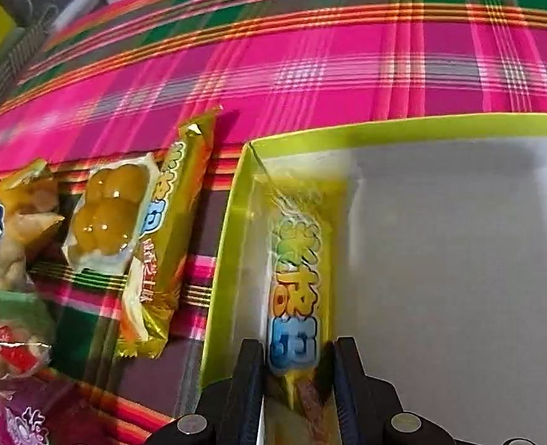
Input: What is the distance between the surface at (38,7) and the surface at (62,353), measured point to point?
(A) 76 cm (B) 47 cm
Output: A
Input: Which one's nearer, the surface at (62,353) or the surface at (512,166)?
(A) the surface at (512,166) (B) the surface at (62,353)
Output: A
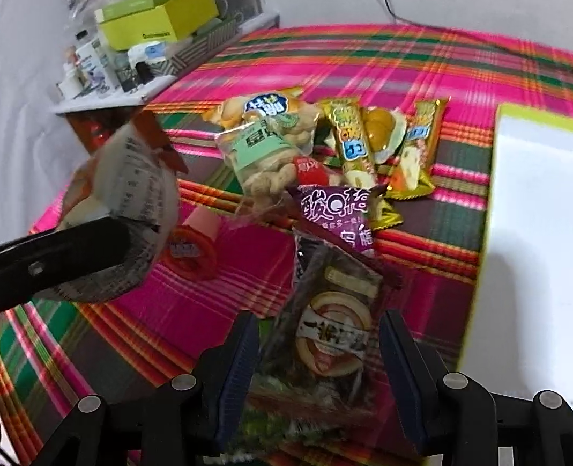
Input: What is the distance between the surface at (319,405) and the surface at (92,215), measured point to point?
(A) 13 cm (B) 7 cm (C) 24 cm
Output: A
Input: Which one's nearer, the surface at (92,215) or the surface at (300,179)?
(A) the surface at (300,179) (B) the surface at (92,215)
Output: B
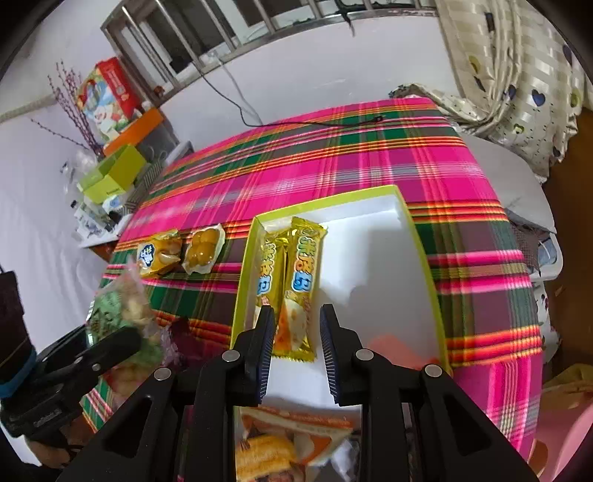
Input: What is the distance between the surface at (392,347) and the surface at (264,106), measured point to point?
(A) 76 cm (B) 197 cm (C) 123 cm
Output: A
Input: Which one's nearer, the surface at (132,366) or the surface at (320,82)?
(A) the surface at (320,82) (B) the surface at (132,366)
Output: B
